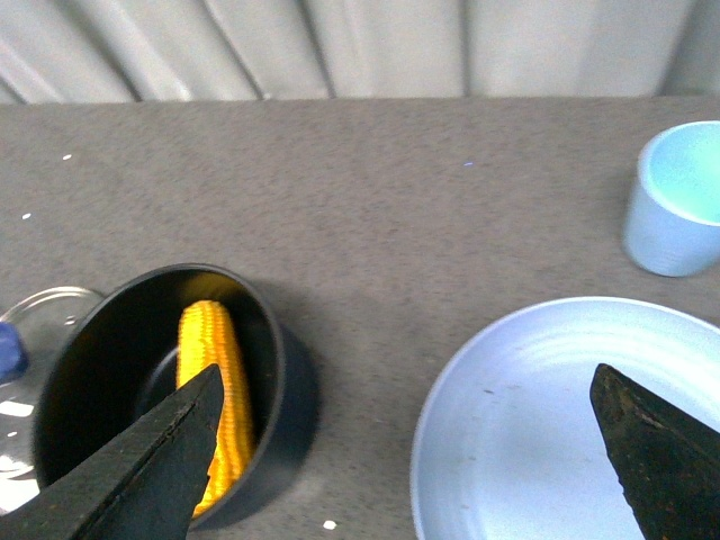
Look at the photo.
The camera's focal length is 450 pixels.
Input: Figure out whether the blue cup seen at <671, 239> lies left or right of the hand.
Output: Right
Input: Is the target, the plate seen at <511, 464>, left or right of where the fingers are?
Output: Right
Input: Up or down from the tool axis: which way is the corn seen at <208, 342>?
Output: Down
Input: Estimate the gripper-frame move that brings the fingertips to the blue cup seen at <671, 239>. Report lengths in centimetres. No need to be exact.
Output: Right 18 centimetres / down 5 centimetres / forward 17 centimetres
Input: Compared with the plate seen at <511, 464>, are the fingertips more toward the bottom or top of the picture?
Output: Top
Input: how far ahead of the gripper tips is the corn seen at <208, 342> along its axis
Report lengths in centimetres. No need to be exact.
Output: Approximately 18 centimetres
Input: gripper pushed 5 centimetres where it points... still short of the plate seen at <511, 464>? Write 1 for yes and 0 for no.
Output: 1
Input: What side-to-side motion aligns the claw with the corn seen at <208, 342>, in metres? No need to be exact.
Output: Left 0.12 metres
